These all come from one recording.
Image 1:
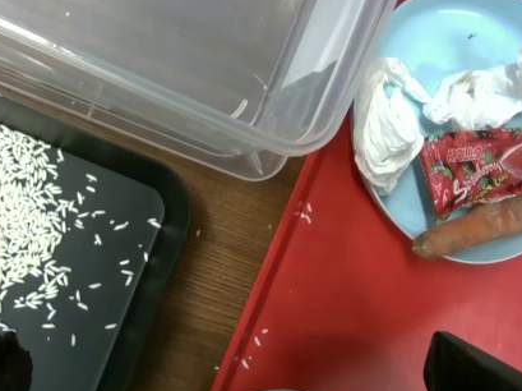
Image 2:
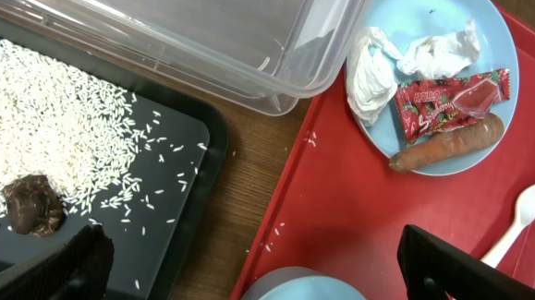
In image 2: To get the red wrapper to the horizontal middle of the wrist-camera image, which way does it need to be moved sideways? left
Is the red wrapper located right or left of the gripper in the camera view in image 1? right
